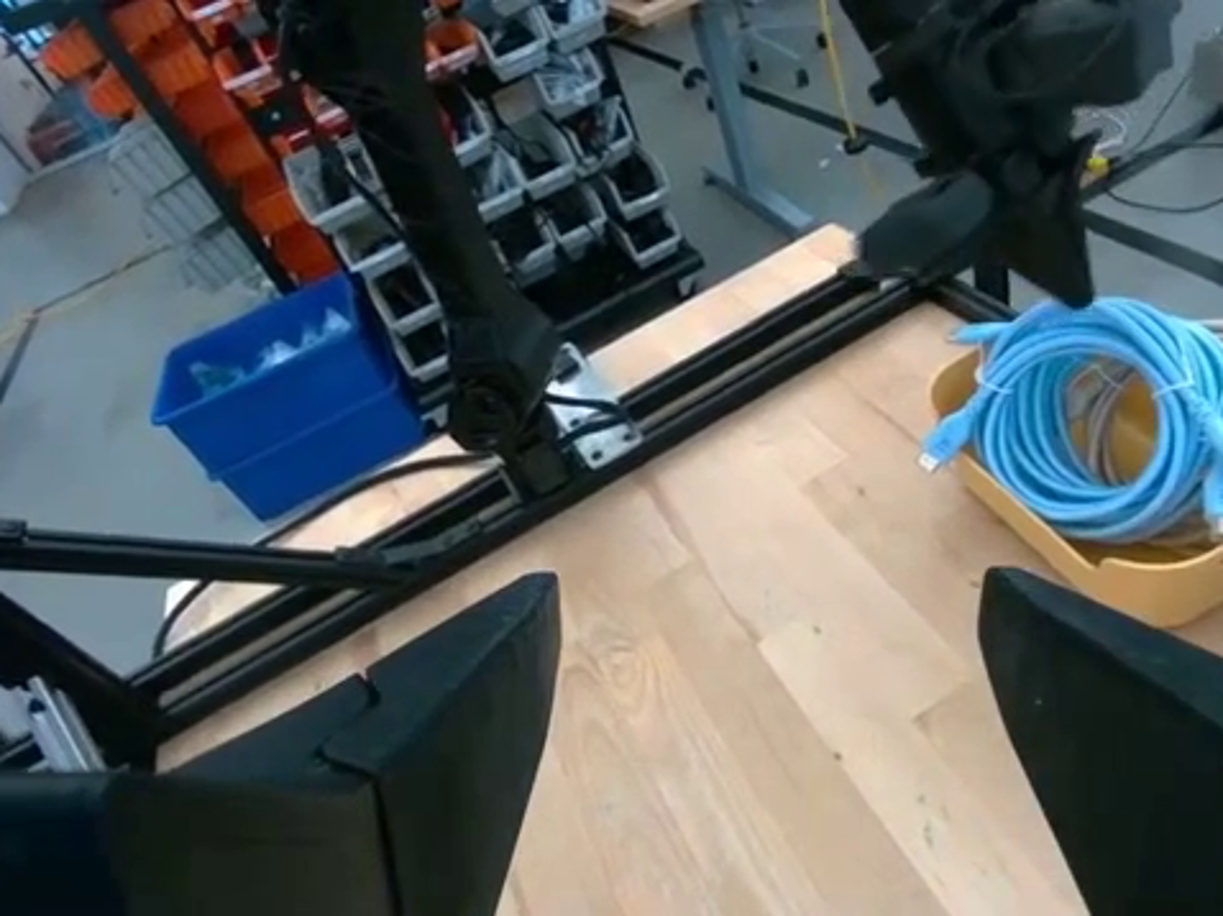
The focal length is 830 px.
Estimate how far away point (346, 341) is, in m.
2.10
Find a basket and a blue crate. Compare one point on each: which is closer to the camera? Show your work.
Basket: at (1162, 584), depth ≈ 41.2 cm
Blue crate: at (241, 420), depth ≈ 210.5 cm
Comparison: 41.2 < 210.5
Closer: basket
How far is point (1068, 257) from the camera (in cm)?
39.3
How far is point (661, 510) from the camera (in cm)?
64.1
